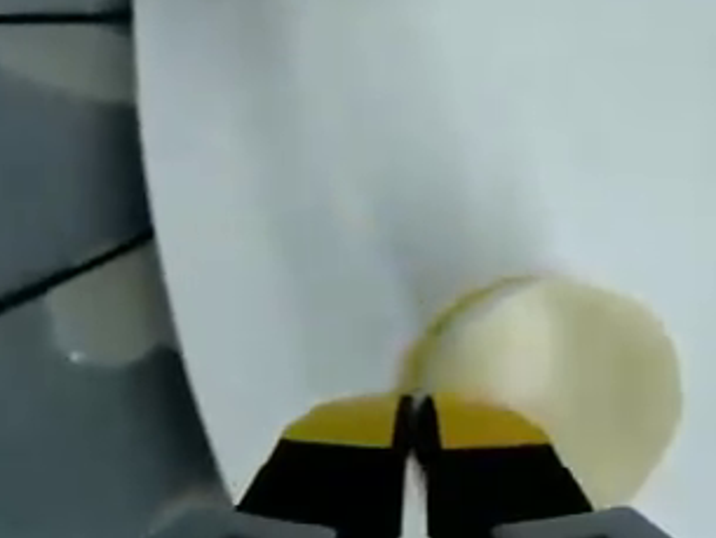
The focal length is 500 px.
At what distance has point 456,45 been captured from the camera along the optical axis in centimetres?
20.4

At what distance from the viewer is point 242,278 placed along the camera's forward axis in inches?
8.84

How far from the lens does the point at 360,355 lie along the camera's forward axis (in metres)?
0.22

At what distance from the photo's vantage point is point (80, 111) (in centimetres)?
22.0

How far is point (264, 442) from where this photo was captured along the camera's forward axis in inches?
9.08

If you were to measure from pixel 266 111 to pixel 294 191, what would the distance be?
3.9cm

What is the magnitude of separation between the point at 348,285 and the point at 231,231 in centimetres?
5.9

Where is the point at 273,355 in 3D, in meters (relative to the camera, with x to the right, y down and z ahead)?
(-0.039, 0.041, 0.226)

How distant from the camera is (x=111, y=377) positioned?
23.3 cm

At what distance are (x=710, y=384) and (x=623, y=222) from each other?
101 millimetres

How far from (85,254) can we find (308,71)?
144 millimetres

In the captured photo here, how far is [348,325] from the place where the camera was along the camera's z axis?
220mm

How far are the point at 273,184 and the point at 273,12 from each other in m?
0.08

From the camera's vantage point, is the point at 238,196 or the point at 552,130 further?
the point at 238,196

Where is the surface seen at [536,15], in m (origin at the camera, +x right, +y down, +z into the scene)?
(0.082, -0.116, 0.197)

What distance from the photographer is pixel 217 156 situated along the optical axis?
0.727 feet

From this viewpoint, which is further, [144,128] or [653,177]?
[144,128]

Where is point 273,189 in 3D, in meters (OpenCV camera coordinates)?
(-0.038, -0.035, 0.219)

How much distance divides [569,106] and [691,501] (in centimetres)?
22.5

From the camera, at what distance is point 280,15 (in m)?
0.21
